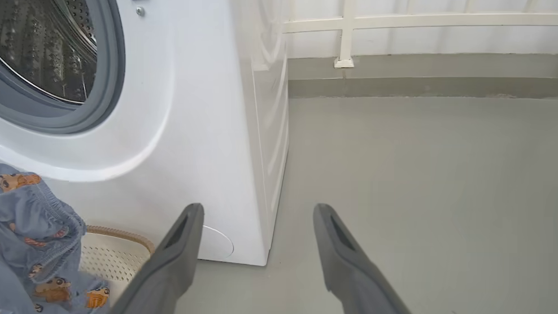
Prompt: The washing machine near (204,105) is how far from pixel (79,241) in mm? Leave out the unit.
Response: 210

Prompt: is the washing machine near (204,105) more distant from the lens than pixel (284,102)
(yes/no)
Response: No.

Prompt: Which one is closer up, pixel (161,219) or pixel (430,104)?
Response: pixel (161,219)

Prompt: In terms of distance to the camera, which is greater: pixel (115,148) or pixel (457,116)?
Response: pixel (457,116)

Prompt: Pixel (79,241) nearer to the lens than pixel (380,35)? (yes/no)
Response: Yes.

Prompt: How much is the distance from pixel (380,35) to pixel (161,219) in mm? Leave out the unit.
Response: 1021

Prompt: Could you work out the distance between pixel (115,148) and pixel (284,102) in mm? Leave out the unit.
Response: 379

